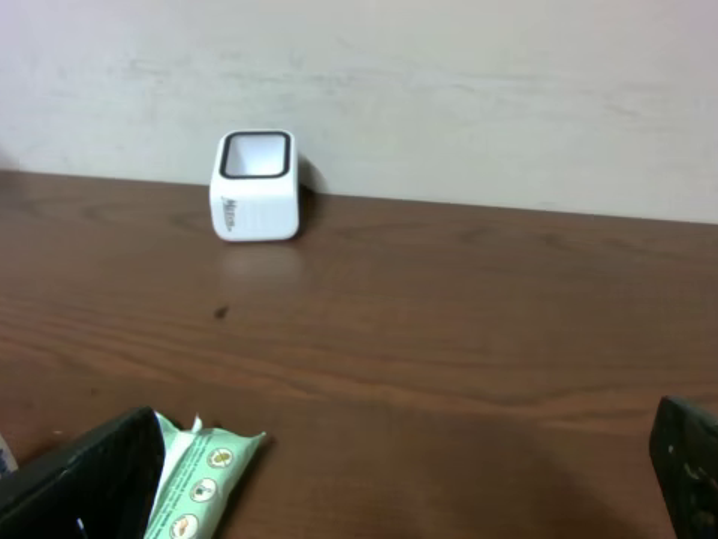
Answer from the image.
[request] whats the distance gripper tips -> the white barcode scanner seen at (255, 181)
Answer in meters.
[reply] 0.438 m.
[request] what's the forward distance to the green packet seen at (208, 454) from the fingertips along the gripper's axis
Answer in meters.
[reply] 0.118 m.
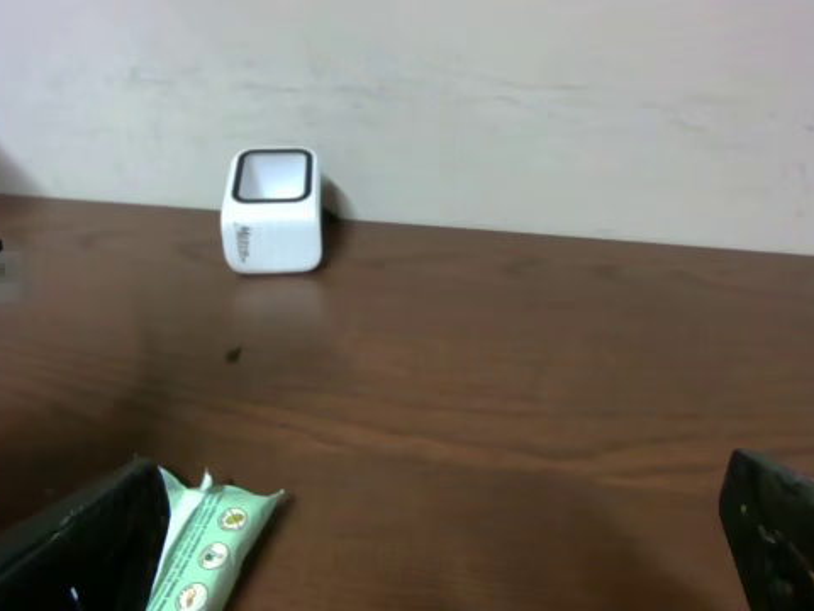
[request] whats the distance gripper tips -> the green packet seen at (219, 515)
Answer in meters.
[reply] 0.195 m.
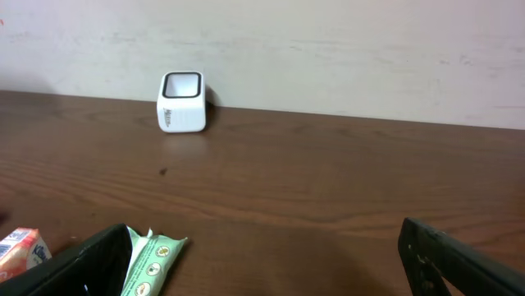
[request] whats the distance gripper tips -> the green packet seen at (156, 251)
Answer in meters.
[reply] 0.199 m.
